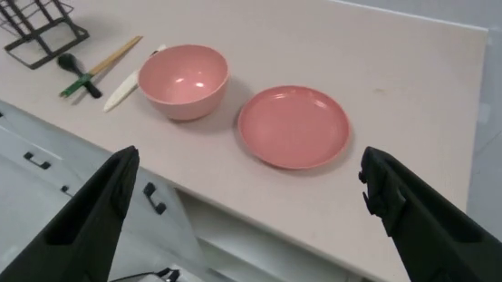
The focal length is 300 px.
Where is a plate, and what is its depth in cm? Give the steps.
Pixel: (293, 127)
Edges: (237, 127), (350, 127)
Size in pixels = 350 - 237 = 113 px
Real size ≈ 17.1 cm
Distance = focal length · real size / size in pixels = 300 · 17.1 / 113 = 45.4 cm
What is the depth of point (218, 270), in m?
0.987
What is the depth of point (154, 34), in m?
0.664
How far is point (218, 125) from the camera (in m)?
0.492
